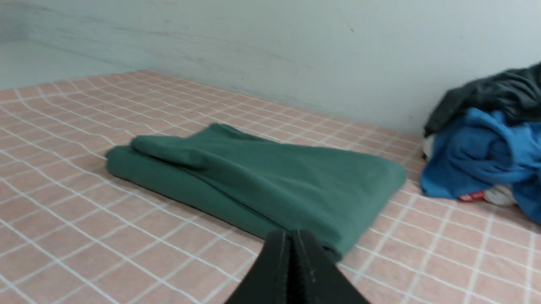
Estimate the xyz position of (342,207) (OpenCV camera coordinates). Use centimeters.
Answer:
(7.0, 5.3, 41.4)

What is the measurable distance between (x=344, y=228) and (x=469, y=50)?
44.7 centimetres

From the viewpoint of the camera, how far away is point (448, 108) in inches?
21.66

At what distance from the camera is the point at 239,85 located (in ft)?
3.077

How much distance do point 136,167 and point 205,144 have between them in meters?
0.099

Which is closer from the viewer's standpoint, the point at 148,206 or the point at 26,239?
the point at 26,239

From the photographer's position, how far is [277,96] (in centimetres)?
89.0

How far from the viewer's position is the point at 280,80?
34.29 inches

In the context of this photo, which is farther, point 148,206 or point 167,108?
point 167,108

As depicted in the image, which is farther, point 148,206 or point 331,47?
point 331,47

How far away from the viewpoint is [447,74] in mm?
684

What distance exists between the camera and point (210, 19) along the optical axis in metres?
0.901

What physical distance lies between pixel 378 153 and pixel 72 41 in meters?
1.046

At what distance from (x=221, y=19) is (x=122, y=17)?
1.116ft

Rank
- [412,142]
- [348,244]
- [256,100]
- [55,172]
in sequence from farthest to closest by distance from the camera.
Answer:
[256,100] → [412,142] → [55,172] → [348,244]

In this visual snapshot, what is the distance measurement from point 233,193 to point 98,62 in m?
0.844

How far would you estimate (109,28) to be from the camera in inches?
42.90

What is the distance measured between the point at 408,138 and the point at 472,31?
210 mm

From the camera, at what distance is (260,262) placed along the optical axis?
93 mm

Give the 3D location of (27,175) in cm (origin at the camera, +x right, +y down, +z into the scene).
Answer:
(-32.6, 2.2, 50.0)

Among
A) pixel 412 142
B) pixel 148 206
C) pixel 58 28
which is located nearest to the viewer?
pixel 148 206

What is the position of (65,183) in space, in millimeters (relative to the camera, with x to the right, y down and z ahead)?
(-271, 31, 490)

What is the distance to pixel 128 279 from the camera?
349mm
